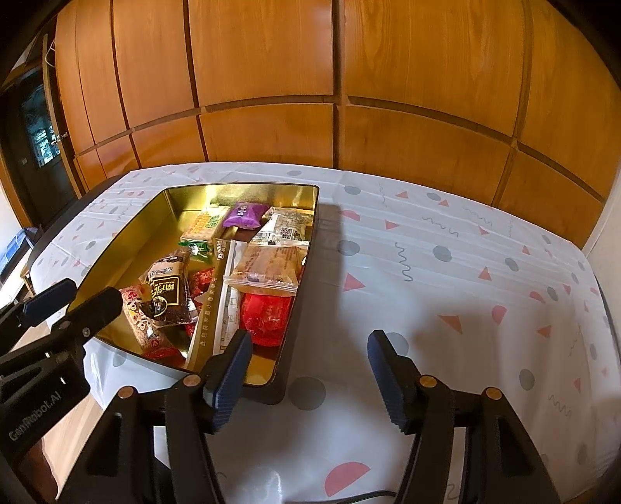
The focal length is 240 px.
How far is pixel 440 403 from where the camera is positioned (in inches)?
2.37

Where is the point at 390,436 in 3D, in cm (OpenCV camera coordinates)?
(6.7, 13.7, 15.4)

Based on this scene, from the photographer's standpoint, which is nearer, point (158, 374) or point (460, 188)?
point (158, 374)

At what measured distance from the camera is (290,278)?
22.1cm

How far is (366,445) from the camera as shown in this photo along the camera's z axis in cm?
15.1

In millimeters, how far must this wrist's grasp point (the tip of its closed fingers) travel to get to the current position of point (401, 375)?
62

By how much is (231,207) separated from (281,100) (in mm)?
293

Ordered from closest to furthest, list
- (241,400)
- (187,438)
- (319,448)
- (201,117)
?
1. (187,438)
2. (319,448)
3. (241,400)
4. (201,117)

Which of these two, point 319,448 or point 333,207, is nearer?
point 319,448

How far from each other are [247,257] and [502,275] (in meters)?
0.354

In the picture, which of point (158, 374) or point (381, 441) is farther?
point (158, 374)

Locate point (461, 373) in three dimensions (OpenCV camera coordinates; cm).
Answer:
(15.1, 10.2, 18.6)

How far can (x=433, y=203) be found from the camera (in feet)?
1.286

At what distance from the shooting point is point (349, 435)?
0.519ft

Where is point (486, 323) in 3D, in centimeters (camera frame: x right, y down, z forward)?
(21.0, 6.3, 22.2)

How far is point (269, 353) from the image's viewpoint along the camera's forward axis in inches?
8.22

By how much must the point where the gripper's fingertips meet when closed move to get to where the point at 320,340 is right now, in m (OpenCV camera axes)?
(0.009, 0.030, 0.093)

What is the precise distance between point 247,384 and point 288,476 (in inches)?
3.58

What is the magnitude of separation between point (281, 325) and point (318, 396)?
72mm

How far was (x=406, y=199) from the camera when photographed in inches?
15.70

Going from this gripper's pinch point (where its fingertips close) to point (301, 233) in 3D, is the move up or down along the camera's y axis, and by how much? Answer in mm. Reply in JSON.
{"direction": "up", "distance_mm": 84}

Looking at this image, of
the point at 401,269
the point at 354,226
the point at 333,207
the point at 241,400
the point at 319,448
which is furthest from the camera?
the point at 333,207

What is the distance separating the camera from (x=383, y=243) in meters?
0.317

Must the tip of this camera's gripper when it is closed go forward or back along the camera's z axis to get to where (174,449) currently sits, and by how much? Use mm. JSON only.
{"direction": "back", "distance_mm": 89}

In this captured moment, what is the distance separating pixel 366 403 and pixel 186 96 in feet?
2.475

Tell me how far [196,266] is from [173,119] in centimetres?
56.2

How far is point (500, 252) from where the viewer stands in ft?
1.000
